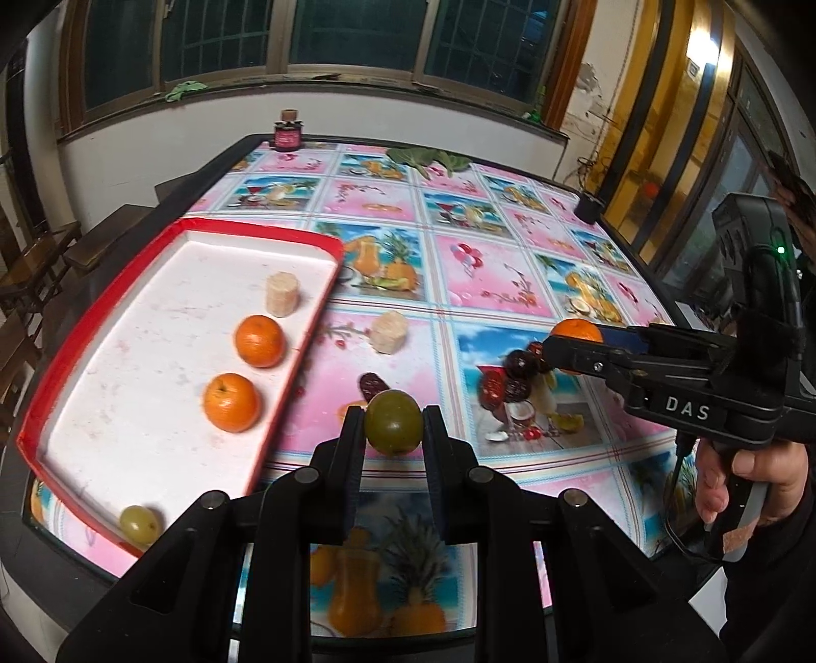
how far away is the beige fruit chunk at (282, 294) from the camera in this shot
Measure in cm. 23.0 cm
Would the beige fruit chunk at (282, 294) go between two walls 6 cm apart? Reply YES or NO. YES
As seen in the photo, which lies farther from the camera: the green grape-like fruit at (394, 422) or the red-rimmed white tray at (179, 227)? the red-rimmed white tray
